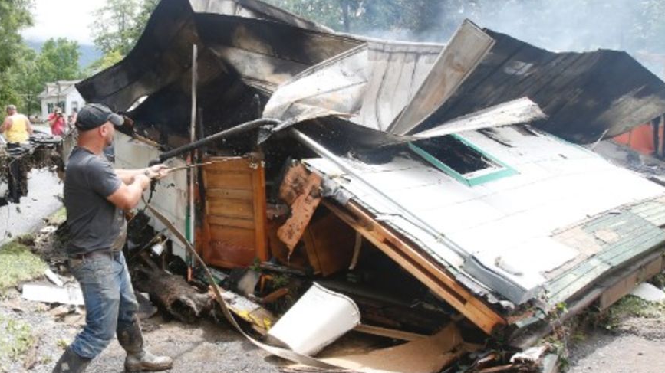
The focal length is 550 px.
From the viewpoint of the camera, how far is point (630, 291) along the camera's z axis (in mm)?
5947

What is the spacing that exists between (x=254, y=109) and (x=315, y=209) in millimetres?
1799

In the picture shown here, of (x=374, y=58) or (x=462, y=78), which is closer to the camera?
(x=462, y=78)

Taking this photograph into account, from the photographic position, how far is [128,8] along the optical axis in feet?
194

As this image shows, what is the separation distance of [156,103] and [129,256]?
217cm

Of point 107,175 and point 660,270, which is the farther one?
point 660,270

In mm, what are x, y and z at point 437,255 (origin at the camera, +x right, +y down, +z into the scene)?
(843, 555, 4407)

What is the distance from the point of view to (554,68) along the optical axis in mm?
7790

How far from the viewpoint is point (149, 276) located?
674cm

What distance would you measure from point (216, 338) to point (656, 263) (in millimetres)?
5025

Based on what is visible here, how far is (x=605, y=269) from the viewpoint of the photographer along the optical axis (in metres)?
5.16

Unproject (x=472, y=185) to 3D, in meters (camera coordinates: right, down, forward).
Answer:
(1.54, -0.01, 6.06)

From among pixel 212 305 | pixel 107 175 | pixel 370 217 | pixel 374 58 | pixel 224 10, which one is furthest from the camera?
pixel 374 58

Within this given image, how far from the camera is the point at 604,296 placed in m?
5.39

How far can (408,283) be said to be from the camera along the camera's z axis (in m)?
5.77

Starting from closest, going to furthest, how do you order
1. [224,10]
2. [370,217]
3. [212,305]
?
[370,217], [212,305], [224,10]

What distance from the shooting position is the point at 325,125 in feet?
19.5

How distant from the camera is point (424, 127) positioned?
6.68 metres

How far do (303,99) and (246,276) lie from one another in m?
2.08

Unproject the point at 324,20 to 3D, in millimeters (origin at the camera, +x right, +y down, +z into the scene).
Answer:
(-454, -9907, 33162)

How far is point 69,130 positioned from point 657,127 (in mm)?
12924

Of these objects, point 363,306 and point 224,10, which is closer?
point 363,306

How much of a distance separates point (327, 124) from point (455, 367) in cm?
281
